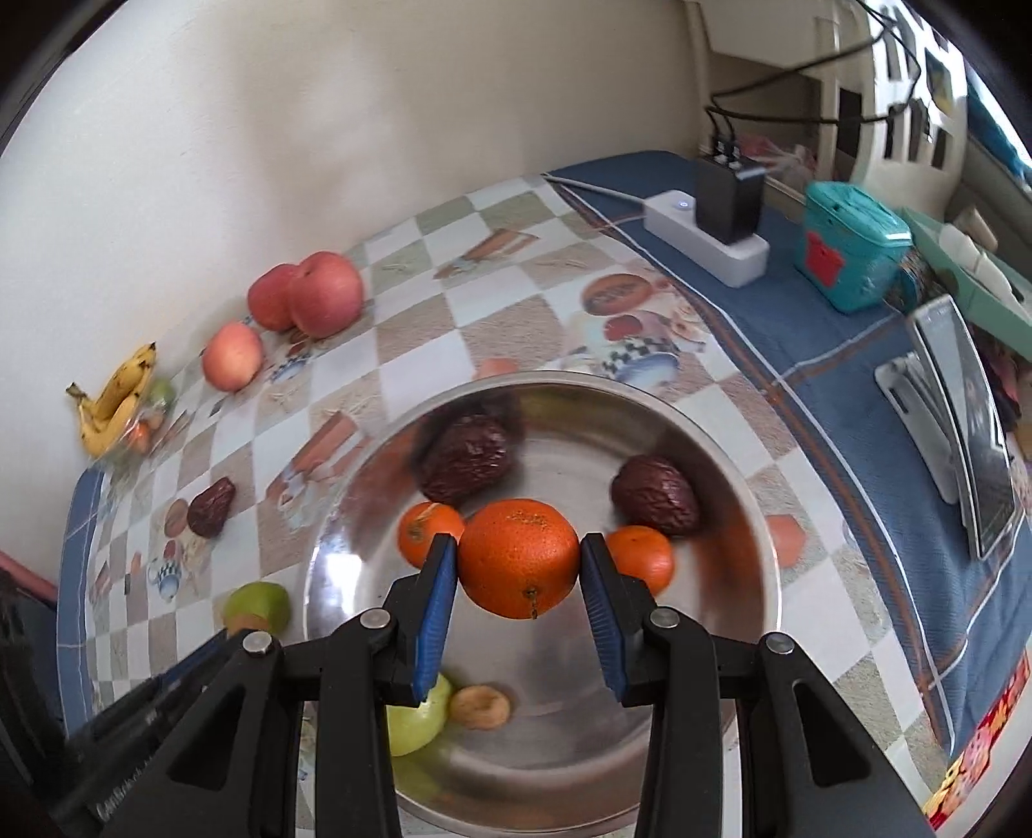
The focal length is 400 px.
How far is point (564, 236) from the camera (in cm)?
33.3
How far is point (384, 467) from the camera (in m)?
0.220
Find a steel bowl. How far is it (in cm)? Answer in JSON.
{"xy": [564, 769], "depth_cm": 13.8}
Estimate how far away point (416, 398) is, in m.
0.263
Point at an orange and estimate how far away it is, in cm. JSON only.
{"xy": [517, 548], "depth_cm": 10.9}
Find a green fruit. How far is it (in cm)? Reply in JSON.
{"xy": [413, 728], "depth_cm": 13.8}
